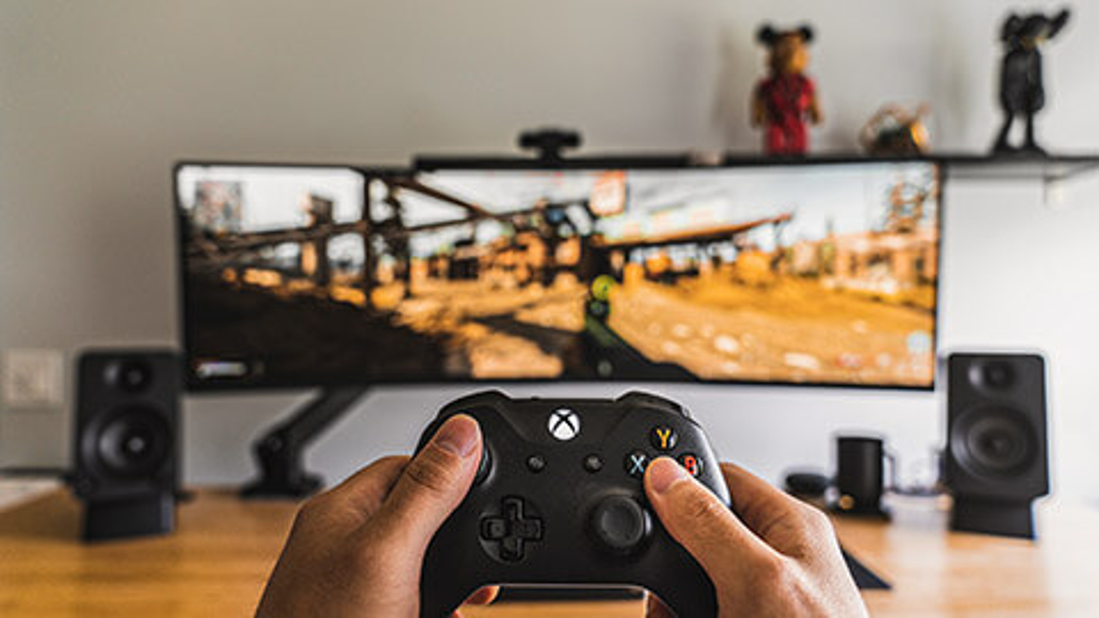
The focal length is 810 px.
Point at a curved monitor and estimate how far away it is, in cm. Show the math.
Location: (562, 271)
Endpoints: (184, 278), (933, 271)
Size in pixels = √((933 − 184)² + (278 − 271)²) = 749 px
True size ≈ 116.8 cm
Distance from the camera = focal length × true size ÷ size in pixels = 810 × 116.8 ÷ 749 = 126.3 cm
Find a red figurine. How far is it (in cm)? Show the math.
Location: (786, 92)
Endpoints: (784, 152), (786, 30)
Size in pixels = √((786 − 784)² + (152 − 30)²) = 122 px
True size ≈ 21.5 cm
Distance from the camera = focal length × true size ÷ size in pixels = 810 × 21.5 ÷ 122 = 142.7 cm
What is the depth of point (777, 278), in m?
1.251
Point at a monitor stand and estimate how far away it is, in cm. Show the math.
Location: (294, 445)
Endpoints: (255, 497), (342, 387)
Size in pixels = √((342 − 255)² + (497 − 387)²) = 140 px
True size ≈ 23.3 cm
Distance from the camera = focal length × true size ÷ size in pixels = 810 × 23.3 ÷ 140 = 134.8 cm
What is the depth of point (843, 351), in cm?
125.5
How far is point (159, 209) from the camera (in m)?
1.448
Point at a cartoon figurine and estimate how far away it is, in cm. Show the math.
Location: (1024, 74)
Endpoints: (1013, 149), (1033, 14)
Size in pixels = √((1033 − 1013)² + (149 − 14)²) = 136 px
True size ≈ 24.0 cm
Distance from the camera = focal length × true size ÷ size in pixels = 810 × 24.0 ÷ 136 = 142.9 cm
